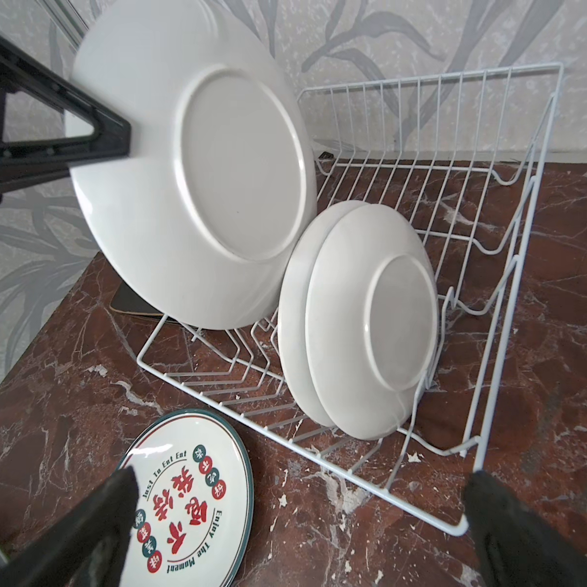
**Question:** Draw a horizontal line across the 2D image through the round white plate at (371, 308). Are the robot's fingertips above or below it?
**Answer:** Below

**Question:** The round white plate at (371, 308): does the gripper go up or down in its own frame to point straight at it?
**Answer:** Down

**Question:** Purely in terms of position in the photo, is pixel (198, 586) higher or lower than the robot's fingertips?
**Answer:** Lower

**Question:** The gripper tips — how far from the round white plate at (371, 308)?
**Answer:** Around 17.8cm

